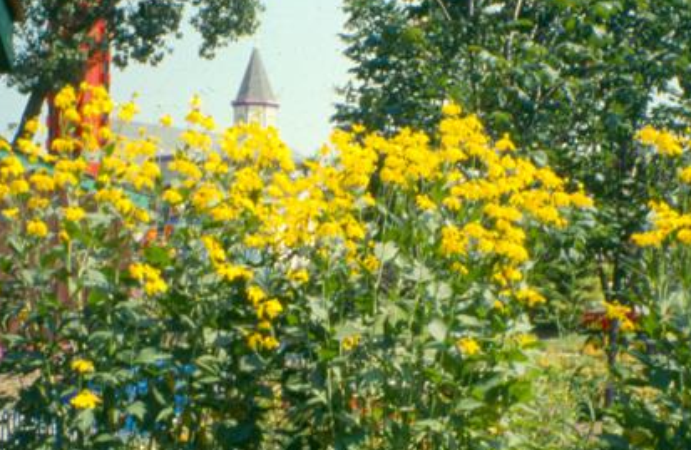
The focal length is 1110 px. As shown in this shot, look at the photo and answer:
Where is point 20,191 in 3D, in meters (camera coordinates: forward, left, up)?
(5.31, 1.55, 0.16)

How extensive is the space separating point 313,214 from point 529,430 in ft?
5.30

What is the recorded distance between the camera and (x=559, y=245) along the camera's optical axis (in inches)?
240

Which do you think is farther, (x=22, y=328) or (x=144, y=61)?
(x=144, y=61)

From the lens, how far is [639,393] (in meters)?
5.16

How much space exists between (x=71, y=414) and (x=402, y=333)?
1.62 meters

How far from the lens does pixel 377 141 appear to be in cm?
526

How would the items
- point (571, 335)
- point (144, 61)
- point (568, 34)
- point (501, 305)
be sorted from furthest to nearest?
point (144, 61), point (568, 34), point (571, 335), point (501, 305)

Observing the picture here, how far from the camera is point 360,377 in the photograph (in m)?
4.84

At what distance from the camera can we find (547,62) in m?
8.31

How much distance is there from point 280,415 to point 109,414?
902 millimetres

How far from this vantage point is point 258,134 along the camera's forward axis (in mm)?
5470

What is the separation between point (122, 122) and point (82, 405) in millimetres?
1544

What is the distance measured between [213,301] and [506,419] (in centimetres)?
149

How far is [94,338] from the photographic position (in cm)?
506

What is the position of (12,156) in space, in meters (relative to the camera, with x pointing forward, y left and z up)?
(5.38, 1.61, 0.33)

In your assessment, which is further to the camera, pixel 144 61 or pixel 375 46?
pixel 144 61

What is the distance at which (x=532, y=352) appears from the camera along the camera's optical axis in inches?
202

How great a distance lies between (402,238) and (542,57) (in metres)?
3.67

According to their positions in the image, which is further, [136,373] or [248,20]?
[248,20]

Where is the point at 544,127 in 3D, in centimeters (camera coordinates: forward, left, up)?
(844, -152, 74)

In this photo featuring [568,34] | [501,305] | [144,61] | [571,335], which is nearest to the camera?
[501,305]

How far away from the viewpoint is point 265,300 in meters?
5.16
